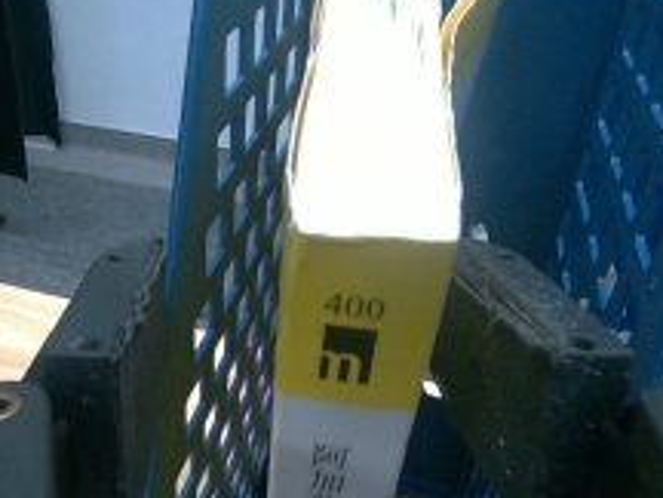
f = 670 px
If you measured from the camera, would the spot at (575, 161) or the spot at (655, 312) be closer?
spot at (655, 312)
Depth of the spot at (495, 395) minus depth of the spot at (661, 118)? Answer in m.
-0.054
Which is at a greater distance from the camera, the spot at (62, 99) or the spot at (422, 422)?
spot at (62, 99)
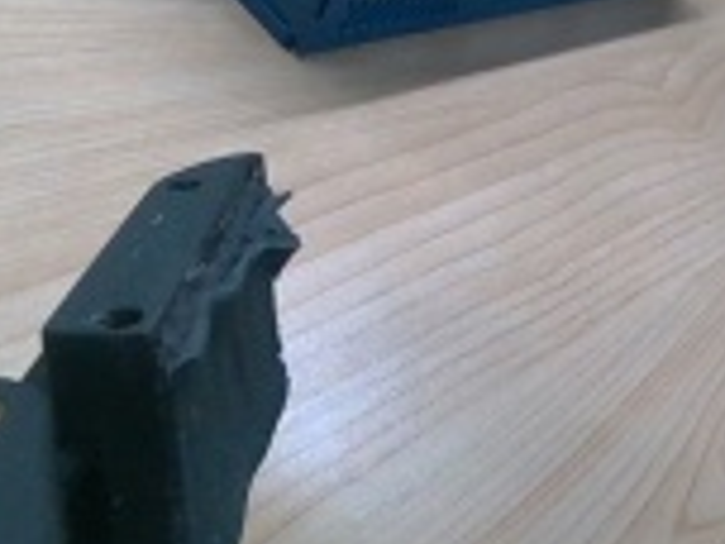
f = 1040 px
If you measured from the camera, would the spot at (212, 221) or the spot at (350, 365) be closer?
spot at (212, 221)
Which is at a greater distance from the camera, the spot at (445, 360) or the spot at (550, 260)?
spot at (550, 260)
